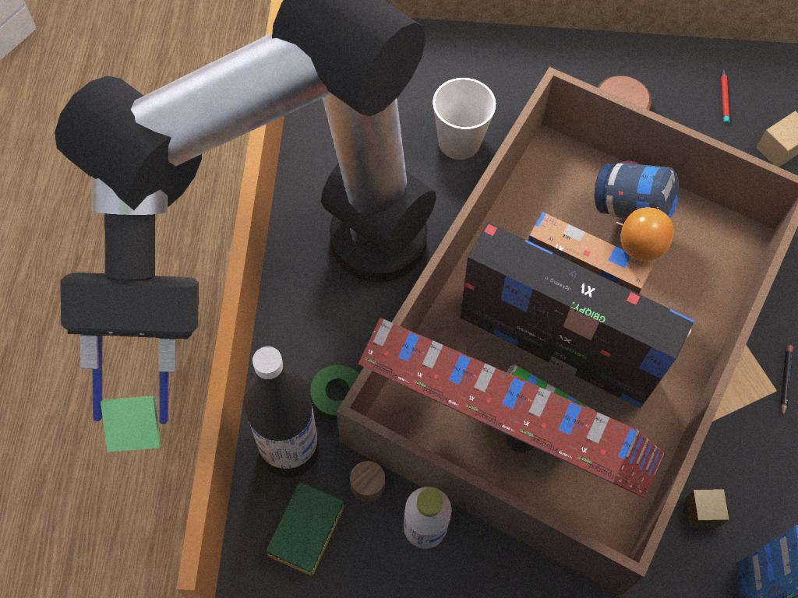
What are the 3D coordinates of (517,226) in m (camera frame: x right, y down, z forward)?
(0.173, -0.105, 1.461)

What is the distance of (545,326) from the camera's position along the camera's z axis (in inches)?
50.08

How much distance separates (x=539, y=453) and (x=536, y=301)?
0.713 feet

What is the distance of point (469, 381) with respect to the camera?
104.9 centimetres

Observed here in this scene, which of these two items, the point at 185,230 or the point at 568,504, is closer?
the point at 568,504

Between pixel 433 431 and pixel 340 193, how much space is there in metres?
0.34

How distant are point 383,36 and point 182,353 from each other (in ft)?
4.86

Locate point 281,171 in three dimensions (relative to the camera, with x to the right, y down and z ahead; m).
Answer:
(-0.175, -0.190, 1.499)

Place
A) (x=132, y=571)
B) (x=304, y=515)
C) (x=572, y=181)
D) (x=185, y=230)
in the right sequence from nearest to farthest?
(x=304, y=515), (x=572, y=181), (x=132, y=571), (x=185, y=230)

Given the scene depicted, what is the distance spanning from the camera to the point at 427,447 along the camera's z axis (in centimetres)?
131.2

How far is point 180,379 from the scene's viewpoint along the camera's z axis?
89.39 inches

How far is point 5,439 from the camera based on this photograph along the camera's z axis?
7.220ft

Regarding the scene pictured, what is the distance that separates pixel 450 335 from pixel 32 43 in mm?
1824

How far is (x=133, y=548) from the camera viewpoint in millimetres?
2102

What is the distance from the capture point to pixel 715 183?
1.45 metres

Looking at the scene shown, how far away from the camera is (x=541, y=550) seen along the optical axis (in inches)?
49.30
